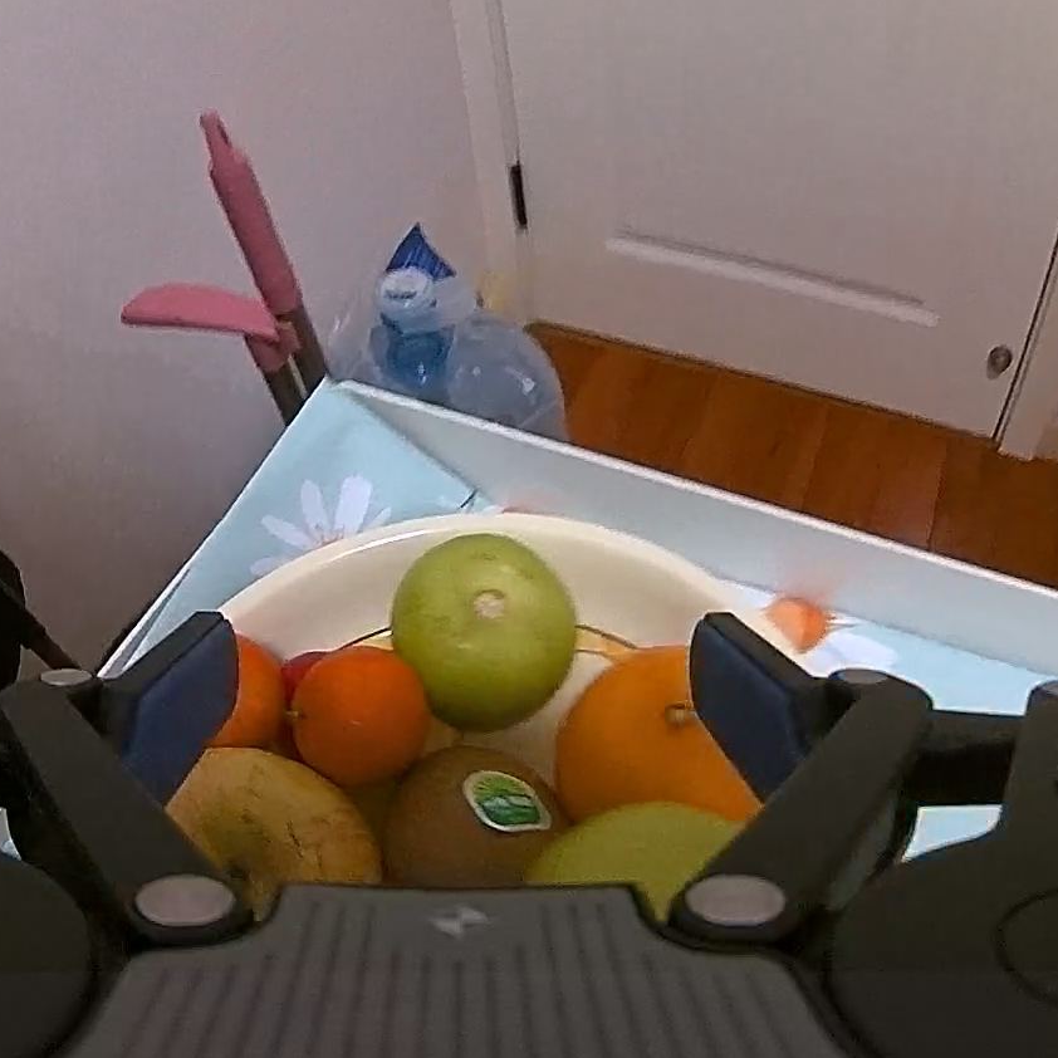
In this shot, the vertical image direction of the bowl @ (635, 596) with respect to the kiwi is up.
Since the bowl @ (635, 596) won't move, the small orange fruit @ (356, 709) must go to the right in the image to meet it.
The move from the small orange fruit @ (356, 709) to the kiwi @ (475, 817) in camera left/right, up/down and forward/back is 2.9 cm to the right, 2.1 cm down and 1.8 cm back.
compared to the small orange fruit @ (356, 709), the bright orange @ (628, 743) is more to the right in this shot.
